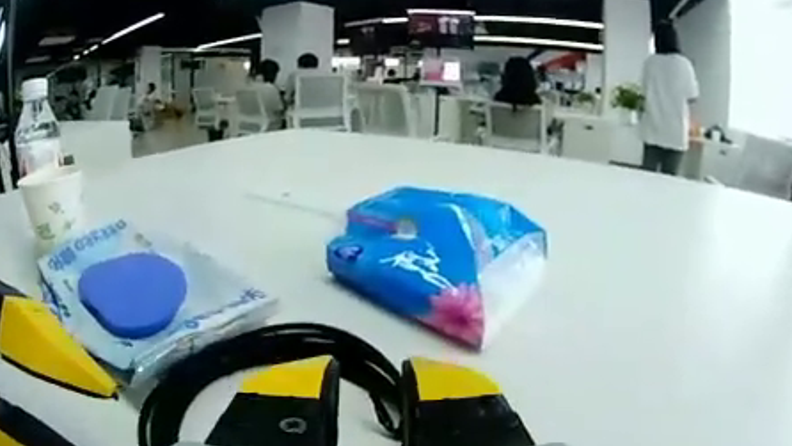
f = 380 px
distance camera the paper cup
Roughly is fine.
about 247 mm

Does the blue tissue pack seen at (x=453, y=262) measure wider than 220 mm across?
no

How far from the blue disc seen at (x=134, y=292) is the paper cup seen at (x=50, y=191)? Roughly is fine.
about 139 mm

